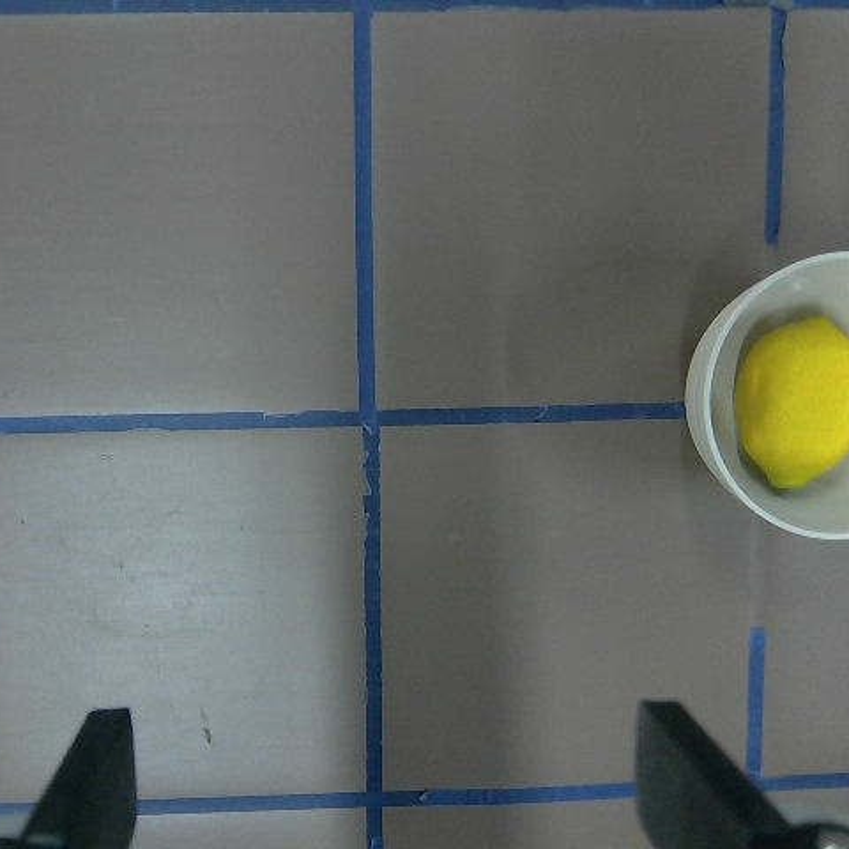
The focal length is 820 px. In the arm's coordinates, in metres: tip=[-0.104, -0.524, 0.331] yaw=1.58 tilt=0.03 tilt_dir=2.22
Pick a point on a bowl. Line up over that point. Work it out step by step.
Bowl: pixel (828, 283)
Spot straight below the gripper: (322, 475)
Offset right in the picture ≈ 0.281 m
Offset up in the picture ≈ 0.110 m
Picture right, in the arm's axes = (cos(yaw), sin(yaw)) = (cos(1.58), sin(1.58)) = (-0.009, 1.000)
Picture up, in the arm's axes = (-sin(yaw), cos(yaw)) = (-1.000, -0.009)
Move = offset right × picture right + offset up × picture up = 0.281 × (-0.009, 1.000) + 0.110 × (-1.000, -0.009) = (-0.113, 0.280) m
New position = tip + move = (-0.104, -0.524) + (-0.113, 0.280) = (-0.217, -0.244) m
Length of the move = √((-0.113)² + 0.280²) = 0.302 m
Lined up before moving (within 0.02 m)? 0.302 ≥ 0.02, so no
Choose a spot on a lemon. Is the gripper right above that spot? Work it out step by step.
Lemon: pixel (803, 372)
Spot straight below the gripper: (322, 475)
Offset right in the picture ≈ 0.260 m
Offset up in the picture ≈ 0.062 m
Picture right, in the arm's axes = (cos(yaw), sin(yaw)) = (cos(1.58), sin(1.58)) = (-0.009, 1.000)
Picture up, in the arm's axes = (-sin(yaw), cos(yaw)) = (-1.000, -0.009)
Move = offset right × picture right + offset up × picture up = 0.260 × (-0.009, 1.000) + 0.062 × (-1.000, -0.009) = (-0.064, 0.259) m
New position = tip + move = (-0.104, -0.524) + (-0.064, 0.259) = (-0.168, -0.265) m
Length of the move = √((-0.064)² + 0.259²) = 0.267 m
Lined up (within 0.02 m)? 0.267 ≥ 0.02, so no
